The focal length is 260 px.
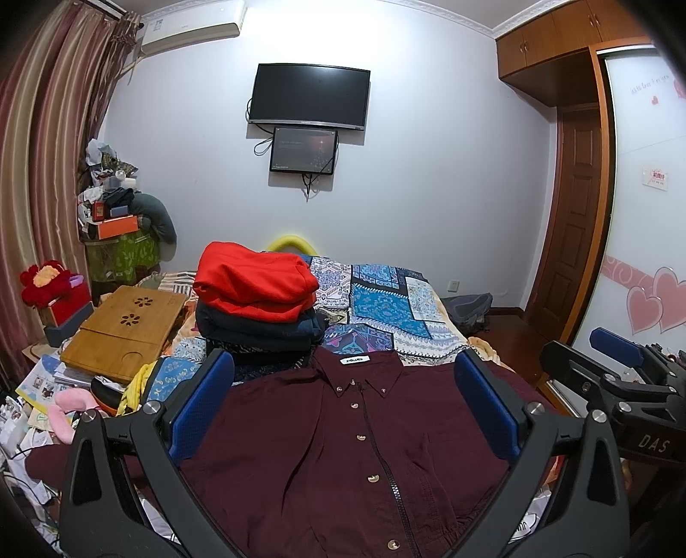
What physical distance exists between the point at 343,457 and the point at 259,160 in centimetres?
163.6

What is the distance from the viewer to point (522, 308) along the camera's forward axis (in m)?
2.08

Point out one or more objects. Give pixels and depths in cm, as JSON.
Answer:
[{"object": "bamboo lap tray", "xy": [124, 326], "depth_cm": 60.8}, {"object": "red garment", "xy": [253, 284], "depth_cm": 44.0}, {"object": "dark maroon button-up shirt", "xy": [326, 450], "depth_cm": 29.5}, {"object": "blue patchwork bedspread", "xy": [385, 300], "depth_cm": 92.1}]

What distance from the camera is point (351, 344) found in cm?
60.7

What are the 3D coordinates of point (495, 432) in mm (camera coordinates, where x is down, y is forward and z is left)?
(54, 69, -53)

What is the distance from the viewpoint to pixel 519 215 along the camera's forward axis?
181.0 cm

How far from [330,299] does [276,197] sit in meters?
1.00

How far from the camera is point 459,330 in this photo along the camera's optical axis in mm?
1644

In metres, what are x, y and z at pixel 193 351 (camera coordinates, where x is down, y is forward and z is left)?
(0.169, 0.511, 0.341)

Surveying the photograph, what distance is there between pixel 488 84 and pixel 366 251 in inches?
66.20

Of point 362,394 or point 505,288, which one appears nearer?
point 362,394

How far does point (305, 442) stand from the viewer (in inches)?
11.99

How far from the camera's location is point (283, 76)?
1247 millimetres

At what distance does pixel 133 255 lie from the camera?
1.24 metres

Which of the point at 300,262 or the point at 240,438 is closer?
the point at 240,438

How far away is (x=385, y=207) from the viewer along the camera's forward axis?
1690 mm

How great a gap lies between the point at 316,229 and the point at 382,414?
1.43 m

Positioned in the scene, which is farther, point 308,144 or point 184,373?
point 308,144
